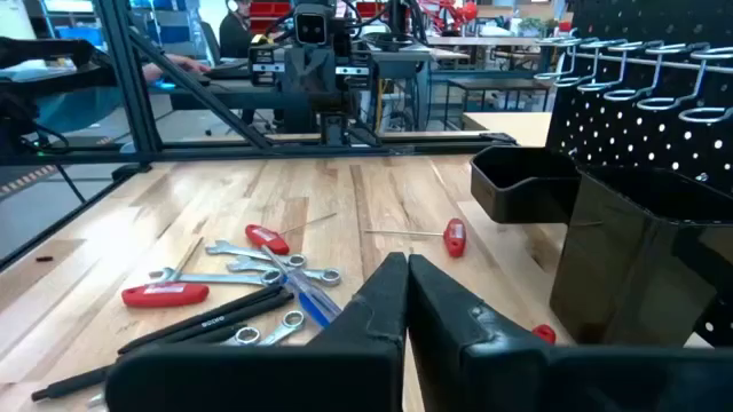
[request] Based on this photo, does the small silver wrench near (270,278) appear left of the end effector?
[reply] yes
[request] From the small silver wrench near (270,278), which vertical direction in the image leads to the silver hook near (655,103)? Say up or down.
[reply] up
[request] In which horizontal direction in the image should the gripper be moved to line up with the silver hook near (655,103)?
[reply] right
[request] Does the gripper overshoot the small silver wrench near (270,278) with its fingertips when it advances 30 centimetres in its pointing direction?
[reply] yes
